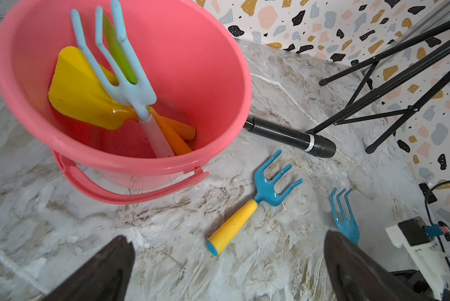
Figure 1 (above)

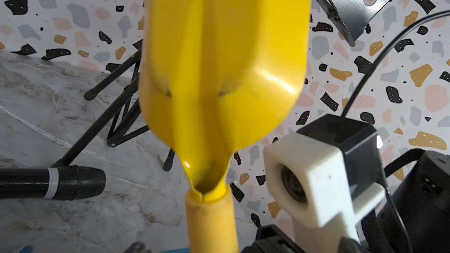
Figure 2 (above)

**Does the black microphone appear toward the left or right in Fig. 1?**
right

